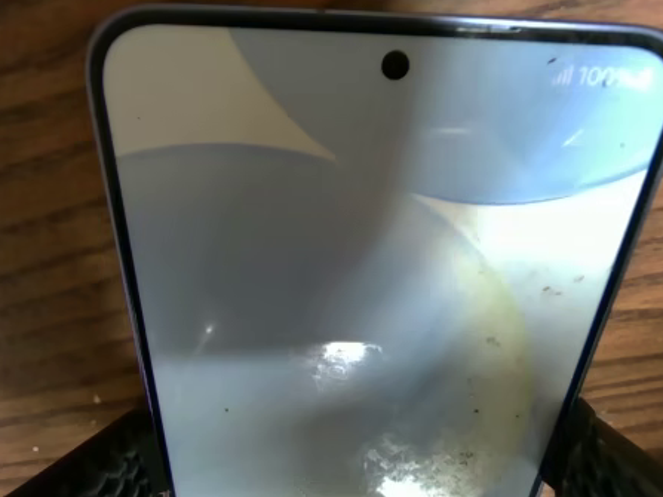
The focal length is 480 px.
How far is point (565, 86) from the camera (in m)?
0.063
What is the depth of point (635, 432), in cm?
11.0
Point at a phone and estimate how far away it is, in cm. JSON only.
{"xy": [383, 171], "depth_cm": 6.7}
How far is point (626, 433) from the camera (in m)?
0.110
